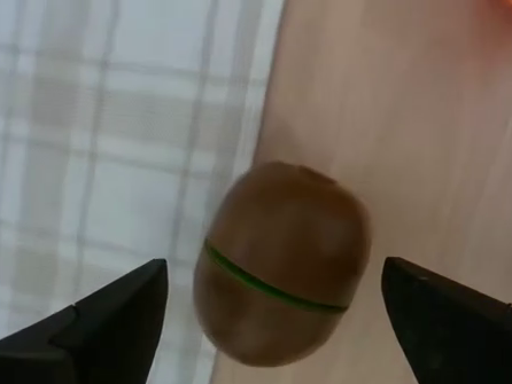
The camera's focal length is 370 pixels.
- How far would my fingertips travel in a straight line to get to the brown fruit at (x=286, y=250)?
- Approximately 0.017 m.
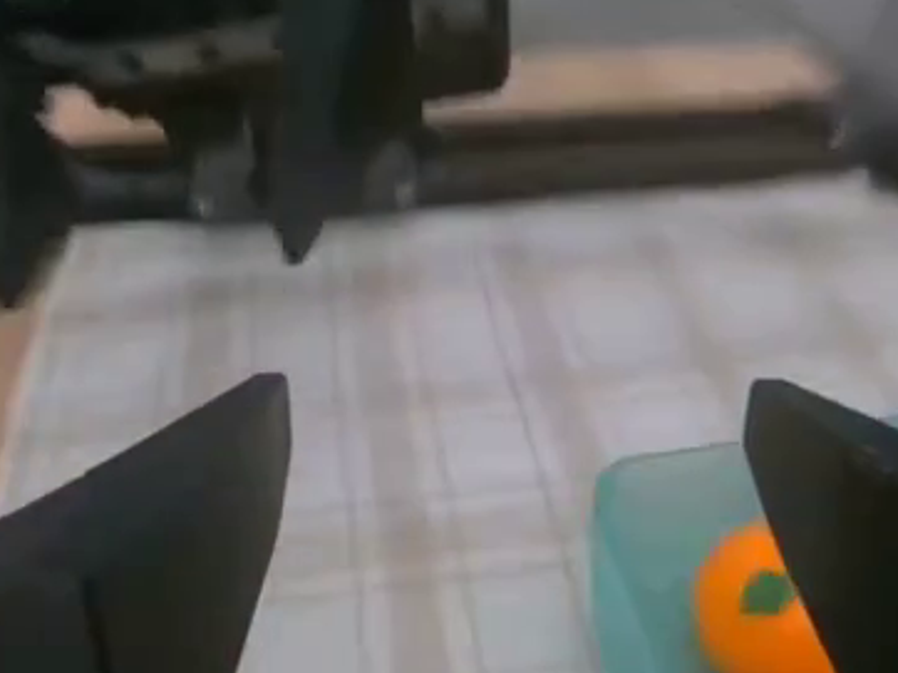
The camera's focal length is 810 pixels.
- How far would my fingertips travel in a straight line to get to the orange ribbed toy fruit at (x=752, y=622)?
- Approximately 0.179 m.
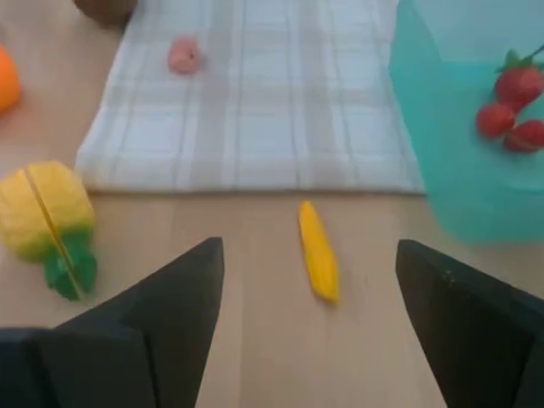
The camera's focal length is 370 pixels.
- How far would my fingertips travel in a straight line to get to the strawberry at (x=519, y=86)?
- Approximately 0.254 m.
